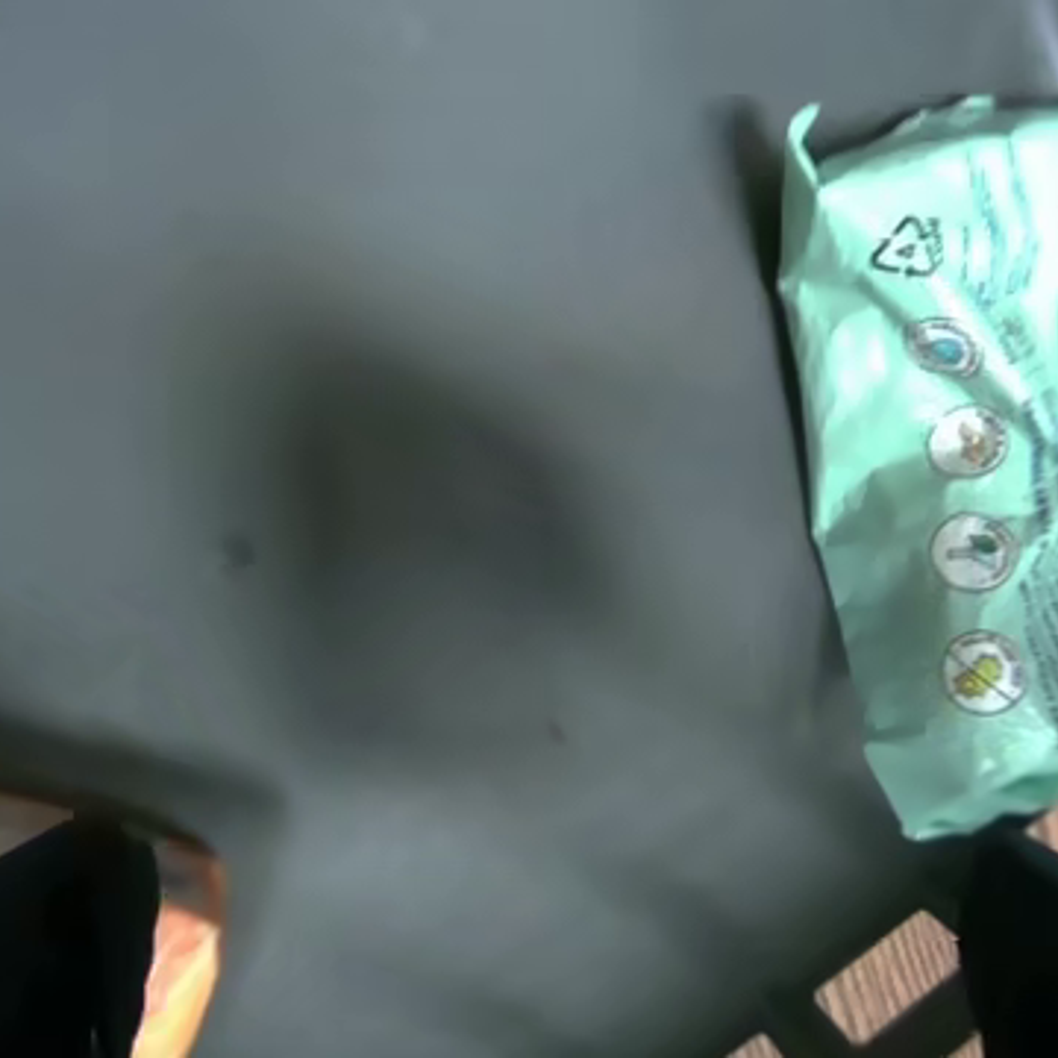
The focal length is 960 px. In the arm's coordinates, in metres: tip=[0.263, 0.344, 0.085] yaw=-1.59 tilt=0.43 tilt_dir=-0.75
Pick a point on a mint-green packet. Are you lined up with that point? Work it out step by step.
Mint-green packet: at (1015, 442)
Where the gripper would land: (425, 685)
Gap right in the picture: about 0.089 m
Gap up in the picture: about 0.040 m
Picture right, in the arm's axes = (cos(yaw), sin(yaw)) = (cos(-1.59), sin(-1.59)) = (-0.019, -1.000)
Picture up, in the arm's axes = (-sin(yaw), cos(yaw)) = (1.000, -0.019)
Move = gap right * picture right + gap up * picture up = 0.089 * (-0.019, -1.000) + 0.040 * (1.000, -0.019) = (0.038, -0.090) m
New position = tip + move = (0.263, 0.344) + (0.038, -0.090) = (0.301, 0.254) m
Length of the move = sqrt(0.038^2 + (-0.090)^2) = 0.098 m
Lined up (within 0.02 m)? 0.098 >= 0.02, so no
